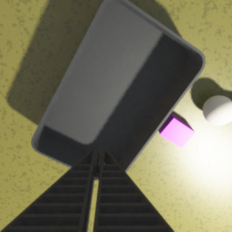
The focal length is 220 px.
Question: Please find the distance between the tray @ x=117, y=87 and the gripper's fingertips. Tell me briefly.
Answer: The separation between the fingertips and the tray @ x=117, y=87 measures 156 millimetres.

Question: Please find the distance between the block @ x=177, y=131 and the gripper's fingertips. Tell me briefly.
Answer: The separation between the fingertips and the block @ x=177, y=131 measures 176 millimetres.

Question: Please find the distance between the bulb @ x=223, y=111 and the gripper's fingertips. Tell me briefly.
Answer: The separation between the fingertips and the bulb @ x=223, y=111 measures 186 millimetres.

